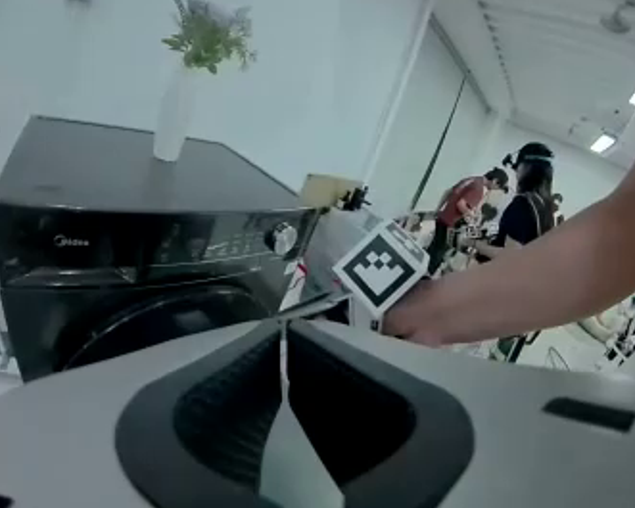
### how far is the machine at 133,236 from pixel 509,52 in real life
Roughly 164.4 in.

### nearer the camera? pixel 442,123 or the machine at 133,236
the machine at 133,236

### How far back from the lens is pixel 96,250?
I'd estimate 13.6 in.

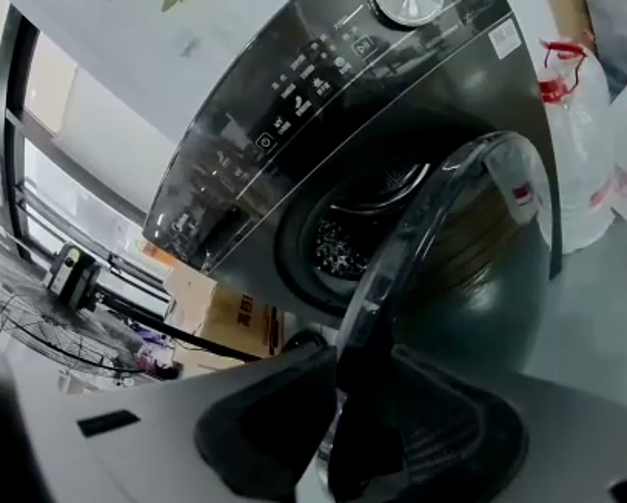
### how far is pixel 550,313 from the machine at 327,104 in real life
Roughly 31.3 in.

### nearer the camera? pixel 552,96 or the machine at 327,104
the machine at 327,104

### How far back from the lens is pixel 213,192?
I'd estimate 11.6 in.

